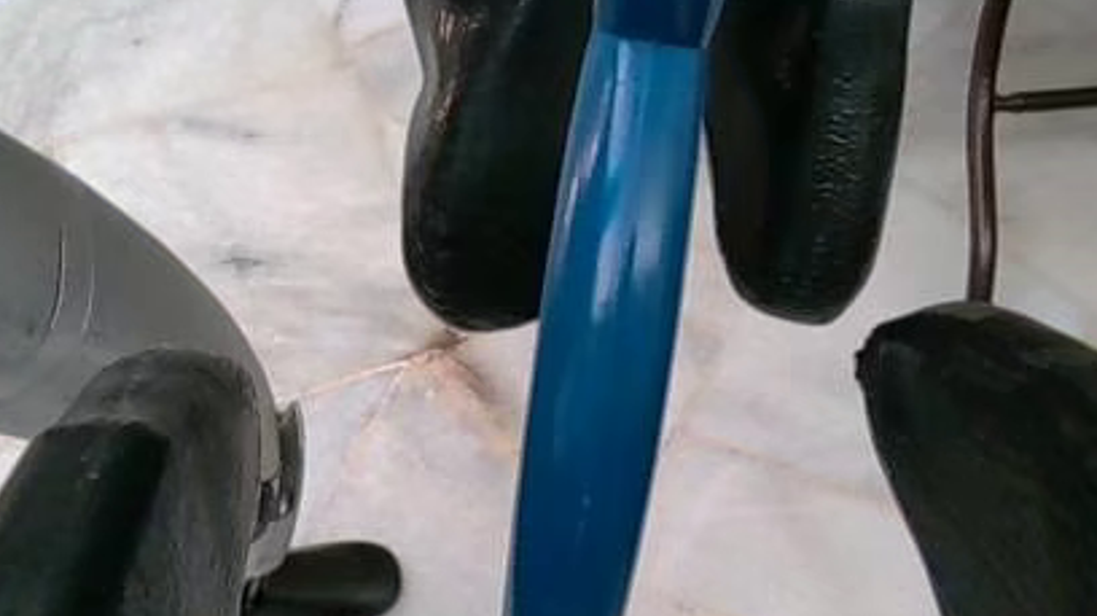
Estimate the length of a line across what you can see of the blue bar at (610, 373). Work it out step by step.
Physical size ≈ 1.0 cm
Endpoints: (537, 363), (667, 382)
Size in the image = sqrt((667 - 537)^2 + (382 - 363)^2) = 131 px
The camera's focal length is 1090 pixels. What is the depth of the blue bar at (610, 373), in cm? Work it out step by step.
Distance = focal length * physical size / size in the image = 1090 * 1.0 / 131 = 8.3 cm
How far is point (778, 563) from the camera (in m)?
0.867
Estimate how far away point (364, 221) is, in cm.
101.6
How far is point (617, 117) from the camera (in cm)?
7.9
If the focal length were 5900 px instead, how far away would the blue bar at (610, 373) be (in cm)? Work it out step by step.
Distance = focal length * physical size / size in the image = 5900 * 1.0 / 131 = 45.0 cm
